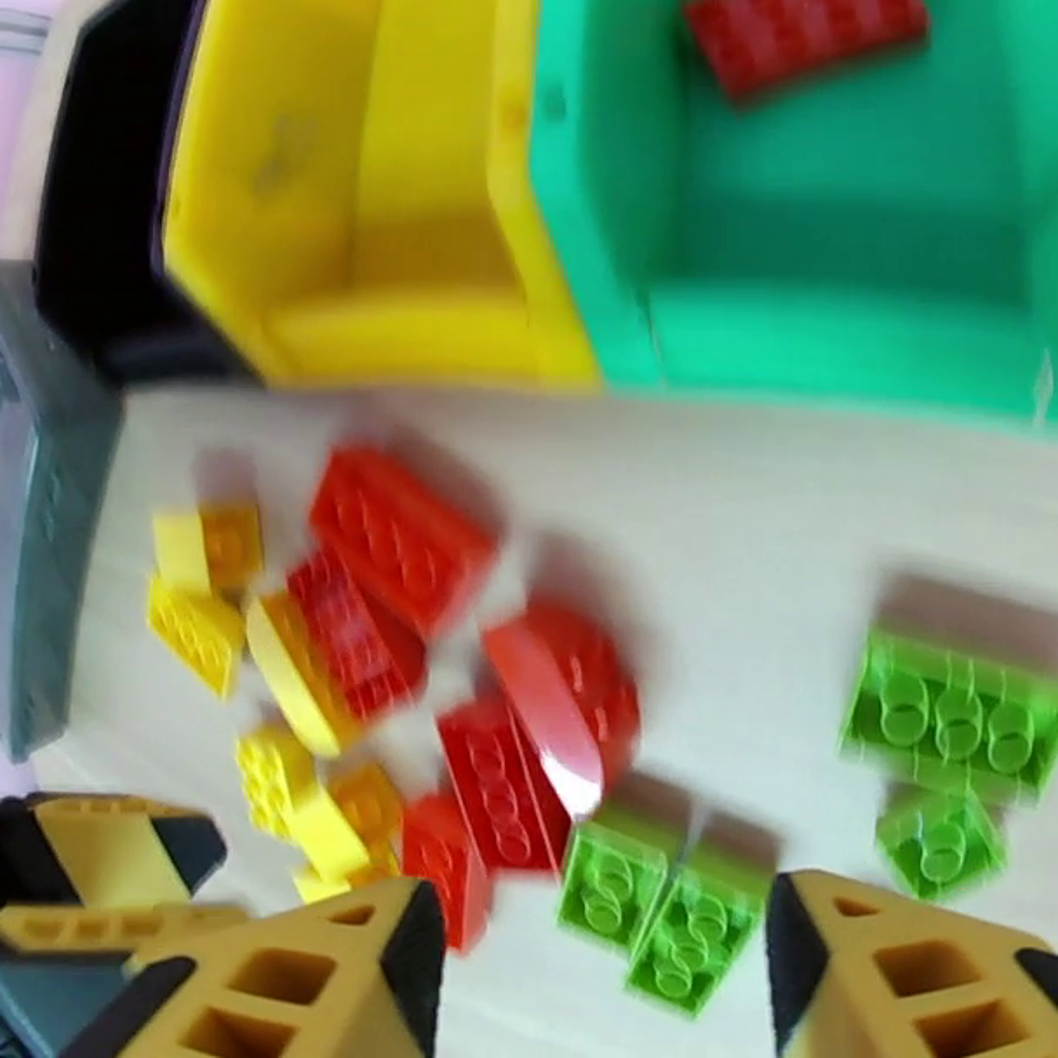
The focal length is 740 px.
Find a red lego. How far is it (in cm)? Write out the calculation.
Position in the image: (408, 549)
Opposite edges: (359, 583), (430, 491)
Apparent size = sqrt((430 - 359)**2 + (583 - 491)**2) = 116 px
True size ~ 3.8 cm
Distance from the camera = focal length * true size / apparent size = 740 * 3.8 / 116 = 24.2 cm
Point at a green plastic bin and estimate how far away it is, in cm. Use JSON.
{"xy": [926, 225], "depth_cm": 16.5}
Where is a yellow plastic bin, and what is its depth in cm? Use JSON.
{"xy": [355, 228], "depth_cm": 23.2}
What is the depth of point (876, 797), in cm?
20.3
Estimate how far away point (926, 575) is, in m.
0.19
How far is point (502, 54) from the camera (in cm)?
12.4
